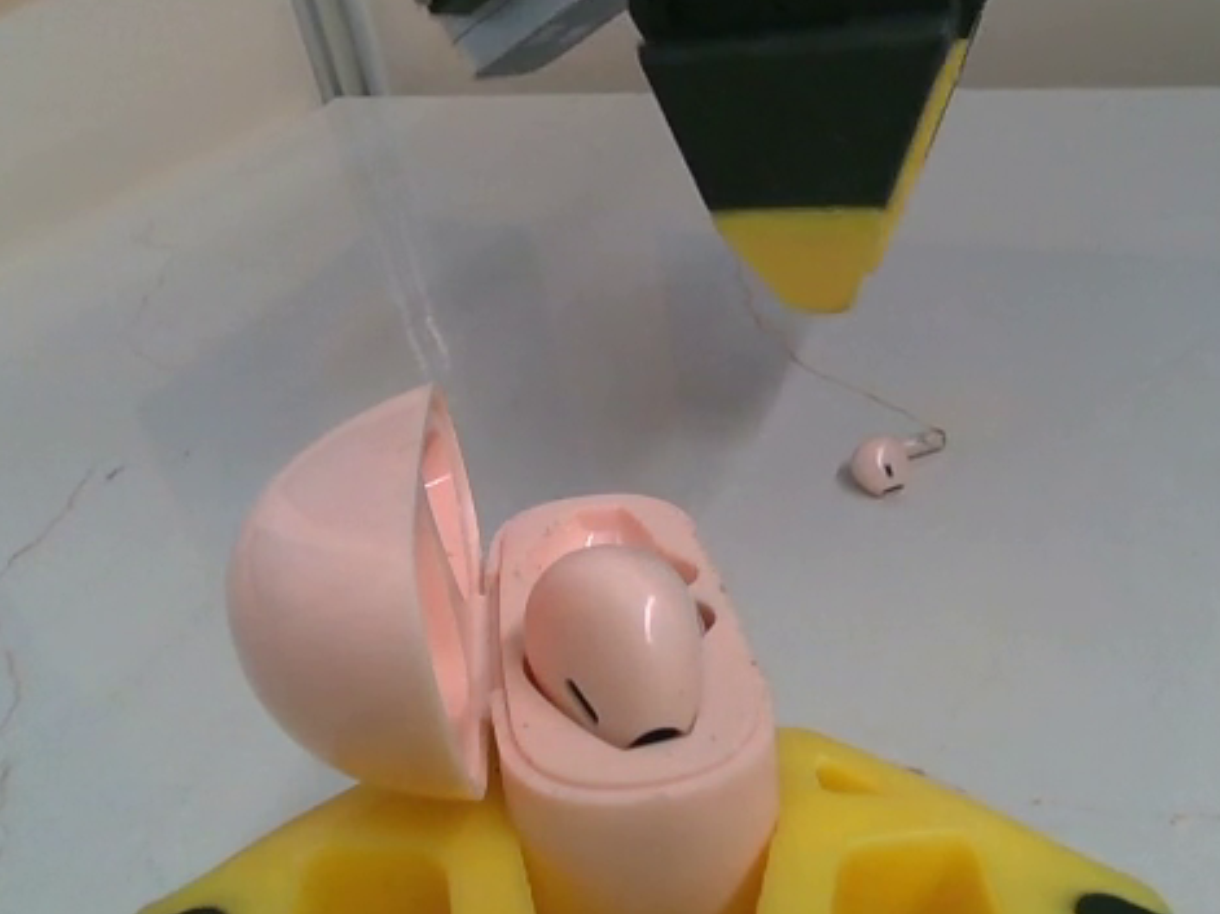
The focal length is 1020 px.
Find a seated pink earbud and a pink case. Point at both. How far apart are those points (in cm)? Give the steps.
Seated pink earbud: pixel (615, 656), depth ≈ 6.9 cm
Pink case: pixel (622, 829), depth ≈ 6.5 cm
Offset across the image ≈ 1.0 cm
Depth offset = 6.9 - 6.5 = 0.4 cm
Distance = √(offset across the image² + depth offset²) = √(1.0² + 0.4²) = 1.1 cm
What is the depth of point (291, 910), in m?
0.062
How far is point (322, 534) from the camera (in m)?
0.067
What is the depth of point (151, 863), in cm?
21.7
